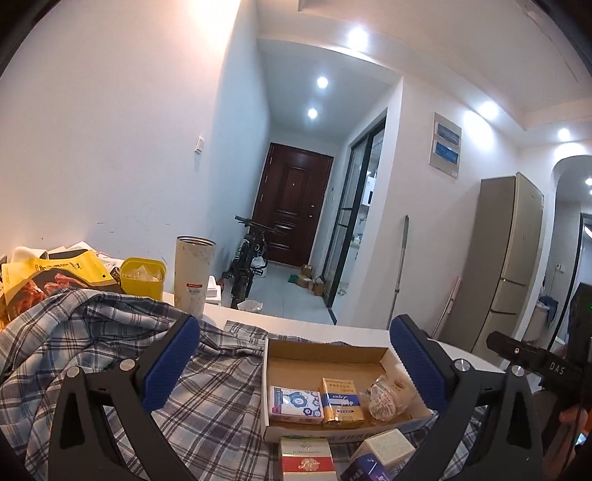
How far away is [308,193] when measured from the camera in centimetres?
414.3

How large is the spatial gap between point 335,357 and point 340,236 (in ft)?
8.469

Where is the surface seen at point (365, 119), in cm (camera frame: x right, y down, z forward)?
(84.8, -149.7, 246.4)

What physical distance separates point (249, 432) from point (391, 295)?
1606mm

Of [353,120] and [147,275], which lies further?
[353,120]

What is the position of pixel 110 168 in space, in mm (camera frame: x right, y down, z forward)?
(-600, -242, 534)

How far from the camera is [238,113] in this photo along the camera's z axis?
1705 millimetres

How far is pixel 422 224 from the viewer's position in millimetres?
1544

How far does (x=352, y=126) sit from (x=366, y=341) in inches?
124.92

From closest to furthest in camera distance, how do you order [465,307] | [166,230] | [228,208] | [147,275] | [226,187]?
[147,275]
[166,230]
[465,307]
[226,187]
[228,208]

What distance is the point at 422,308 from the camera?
5.306 ft

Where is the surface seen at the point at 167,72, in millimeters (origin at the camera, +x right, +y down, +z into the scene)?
(-503, -672, 616)

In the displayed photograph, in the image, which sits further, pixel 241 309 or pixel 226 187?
pixel 226 187

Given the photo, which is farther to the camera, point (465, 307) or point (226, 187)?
point (226, 187)

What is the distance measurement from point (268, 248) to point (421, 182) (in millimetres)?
3117

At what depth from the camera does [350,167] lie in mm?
3123

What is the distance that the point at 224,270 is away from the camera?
9.128 ft

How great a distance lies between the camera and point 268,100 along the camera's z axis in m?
2.677

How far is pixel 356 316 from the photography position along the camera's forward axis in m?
1.600

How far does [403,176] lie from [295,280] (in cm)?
232.4

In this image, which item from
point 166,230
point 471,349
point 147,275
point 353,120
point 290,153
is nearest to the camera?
point 147,275

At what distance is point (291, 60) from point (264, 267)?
2539 mm

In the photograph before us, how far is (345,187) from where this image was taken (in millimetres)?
3162
